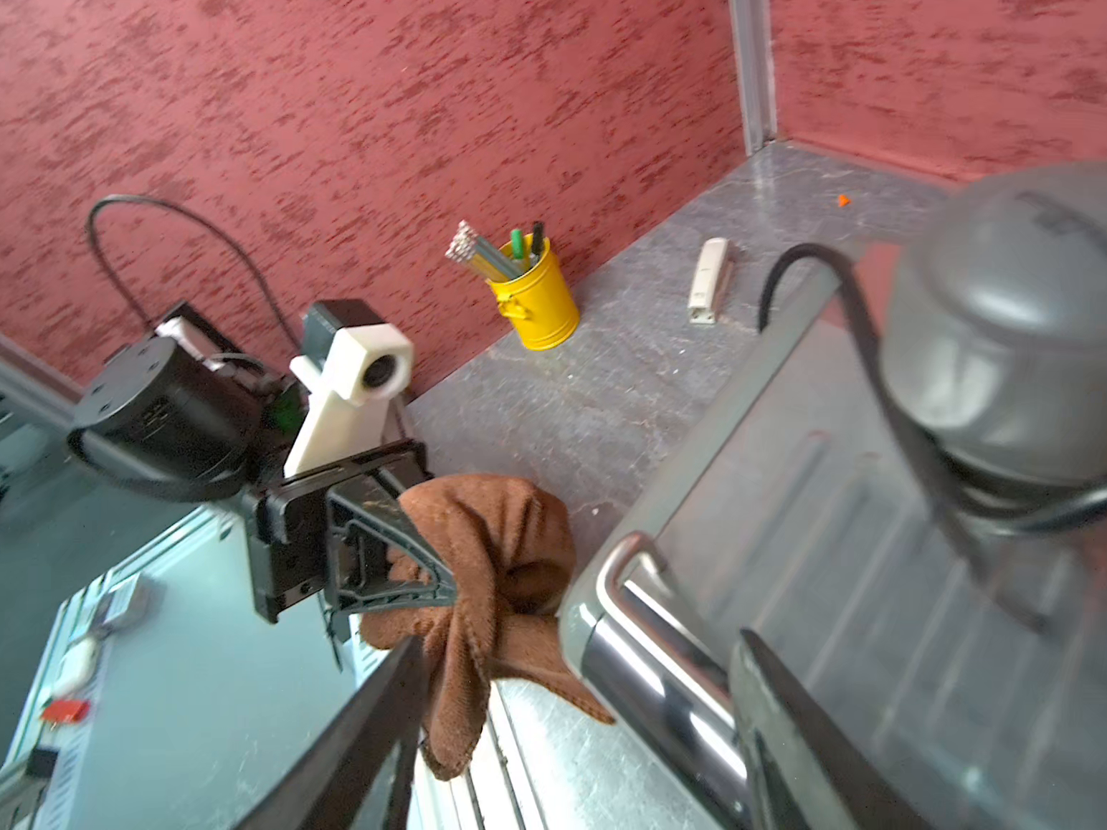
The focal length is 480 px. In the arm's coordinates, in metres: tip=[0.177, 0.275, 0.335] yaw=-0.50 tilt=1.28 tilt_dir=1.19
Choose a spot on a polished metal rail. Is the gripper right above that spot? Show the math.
Polished metal rail: pixel (658, 641)
Spot straight below the gripper: (637, 727)
Error right in the picture ~ 0.011 m
Error up in the picture ~ 0.015 m
Picture right, in the arm's axes = (cos(yaw), sin(yaw)) = (cos(-0.50), sin(-0.50)) = (0.878, -0.479)
Picture up, in the arm's axes = (-sin(yaw), cos(yaw)) = (0.479, 0.878)
Move = error right * picture right + error up * picture up = 0.011 * (0.878, -0.479) + 0.015 * (0.479, 0.878) = (0.017, 0.008) m
Target = tip + move = (0.177, 0.275) + (0.017, 0.008) = (0.194, 0.283) m
Length of the move = sqrt(0.017**2 + 0.008**2) = 0.019 m
Lined up (within 0.02 m)? 0.019 < 0.02, so yes
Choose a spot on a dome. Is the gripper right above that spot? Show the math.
Dome: pixel (1082, 320)
Spot straight below the gripper: (637, 727)
Error right in the picture ~ 0.117 m
Error up in the picture ~ 0.053 m
Picture right, in the arm's axes = (cos(yaw), sin(yaw)) = (cos(-0.50), sin(-0.50)) = (0.878, -0.479)
Picture up, in the arm's axes = (-sin(yaw), cos(yaw)) = (0.479, 0.878)
Move = error right * picture right + error up * picture up = 0.117 * (0.878, -0.479) + 0.053 * (0.479, 0.878) = (0.128, -0.010) m
Target = tip + move = (0.177, 0.275) + (0.128, -0.010) = (0.305, 0.265) m
Length of the move = sqrt(0.128**2 + (-0.010)**2) = 0.128 m
Lined up (within 0.02 m)? 0.128 >= 0.02, so no
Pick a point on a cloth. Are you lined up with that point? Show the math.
Cloth: pixel (487, 567)
Spot straight below the gripper: (637, 727)
Error right in the picture ~ -0.069 m
Error up in the picture ~ 0.068 m
Picture right, in the arm's axes = (cos(yaw), sin(yaw)) = (cos(-0.50), sin(-0.50)) = (0.878, -0.479)
Picture up, in the arm's axes = (-sin(yaw), cos(yaw)) = (0.479, 0.878)
Move = error right * picture right + error up * picture up = -0.069 * (0.878, -0.479) + 0.068 * (0.479, 0.878) = (-0.028, 0.093) m
Target = tip + move = (0.177, 0.275) + (-0.028, 0.093) = (0.149, 0.368) m
Length of the move = sqrt((-0.028)**2 + 0.093**2) = 0.097 m
Lined up (within 0.02 m)? 0.097 >= 0.02, so no
